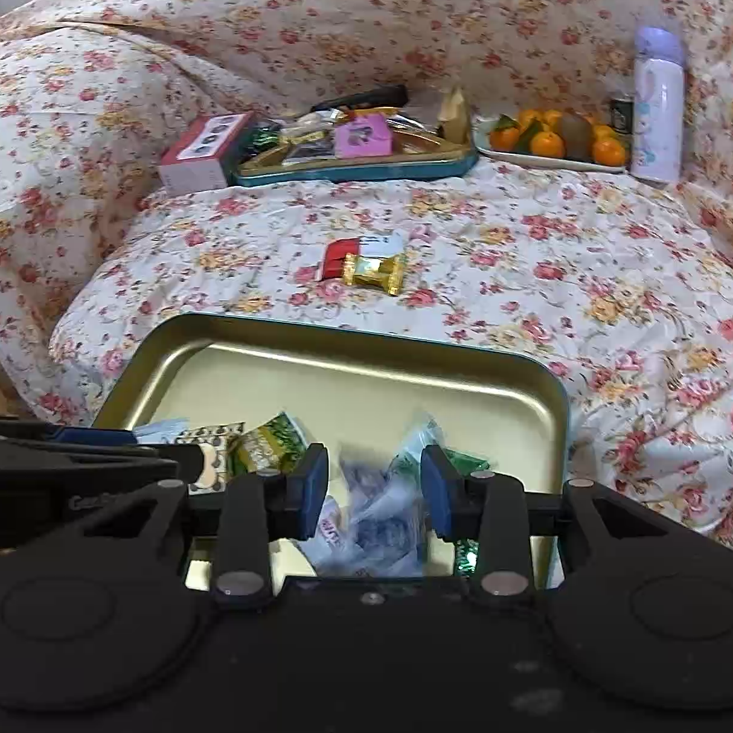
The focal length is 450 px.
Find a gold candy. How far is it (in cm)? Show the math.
Pixel: (362, 270)
Endpoints: (344, 266), (403, 275)
Apparent span = √((403 - 344)² + (275 - 266)²) = 60 px
Actual span ≈ 5.0 cm
Depth = focal length × actual span / apparent span = 450 × 5.0 / 60 = 37.5 cm
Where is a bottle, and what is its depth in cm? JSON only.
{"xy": [657, 113], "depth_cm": 38.7}
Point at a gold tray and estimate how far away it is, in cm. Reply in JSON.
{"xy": [349, 387], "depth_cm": 30.1}
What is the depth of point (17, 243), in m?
0.378
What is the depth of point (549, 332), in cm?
31.2
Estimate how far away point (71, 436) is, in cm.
15.7
